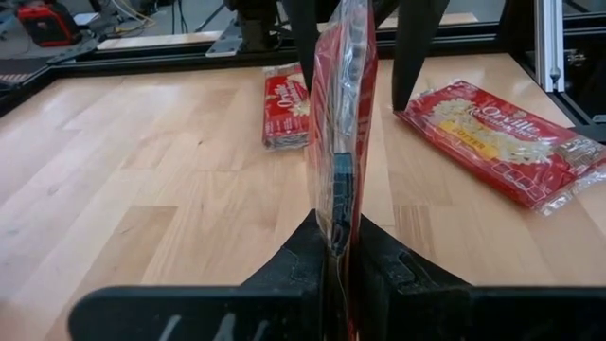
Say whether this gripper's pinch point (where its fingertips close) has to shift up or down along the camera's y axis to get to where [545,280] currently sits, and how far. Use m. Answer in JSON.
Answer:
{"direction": "down", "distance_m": 0.049}

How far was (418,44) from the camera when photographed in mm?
126

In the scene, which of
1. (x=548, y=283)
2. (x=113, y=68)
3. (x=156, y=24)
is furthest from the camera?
(x=156, y=24)

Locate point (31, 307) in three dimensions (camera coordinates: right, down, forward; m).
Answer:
(-0.196, 0.096, 0.218)

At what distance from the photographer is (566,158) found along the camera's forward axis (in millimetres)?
248

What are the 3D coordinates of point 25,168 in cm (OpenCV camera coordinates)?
(-31.8, -0.7, 34.4)

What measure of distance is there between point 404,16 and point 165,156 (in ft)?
0.94

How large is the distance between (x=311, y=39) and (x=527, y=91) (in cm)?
33.0

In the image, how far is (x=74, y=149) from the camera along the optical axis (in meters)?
0.36

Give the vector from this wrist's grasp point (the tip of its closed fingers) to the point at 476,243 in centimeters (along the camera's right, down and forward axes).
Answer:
(11.2, 3.1, 10.8)

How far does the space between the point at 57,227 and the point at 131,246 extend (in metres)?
0.08

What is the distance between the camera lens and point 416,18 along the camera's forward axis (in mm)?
122

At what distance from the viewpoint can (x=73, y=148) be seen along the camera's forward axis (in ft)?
1.19

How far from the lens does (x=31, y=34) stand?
3.34 m

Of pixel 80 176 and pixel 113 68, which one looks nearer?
pixel 80 176

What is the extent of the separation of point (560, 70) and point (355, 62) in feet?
1.29

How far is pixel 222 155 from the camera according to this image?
0.32m

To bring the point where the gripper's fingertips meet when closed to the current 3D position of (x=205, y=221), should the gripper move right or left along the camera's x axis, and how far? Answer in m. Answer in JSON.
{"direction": "left", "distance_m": 0.094}

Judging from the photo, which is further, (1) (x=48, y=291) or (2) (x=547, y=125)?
(2) (x=547, y=125)

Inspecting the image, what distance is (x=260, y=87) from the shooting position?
0.43 m

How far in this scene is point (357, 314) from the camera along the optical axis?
8.3cm

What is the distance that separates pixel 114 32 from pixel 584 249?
446.8 centimetres

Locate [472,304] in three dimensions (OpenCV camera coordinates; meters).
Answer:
(0.019, 0.015, 0.035)

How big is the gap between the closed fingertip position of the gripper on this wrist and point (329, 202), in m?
0.04

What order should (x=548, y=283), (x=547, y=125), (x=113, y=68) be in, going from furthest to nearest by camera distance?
(x=113, y=68), (x=547, y=125), (x=548, y=283)

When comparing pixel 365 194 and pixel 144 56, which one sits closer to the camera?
pixel 365 194

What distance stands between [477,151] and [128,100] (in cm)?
44.9
